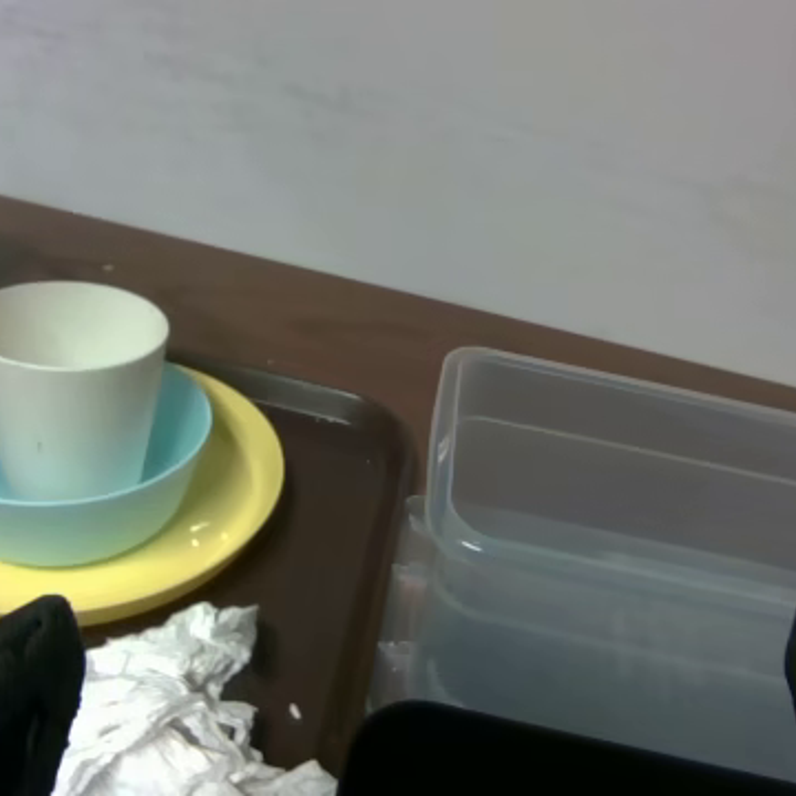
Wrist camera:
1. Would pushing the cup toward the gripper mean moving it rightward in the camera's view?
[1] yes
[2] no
1
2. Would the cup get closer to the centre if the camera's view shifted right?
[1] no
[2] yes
1
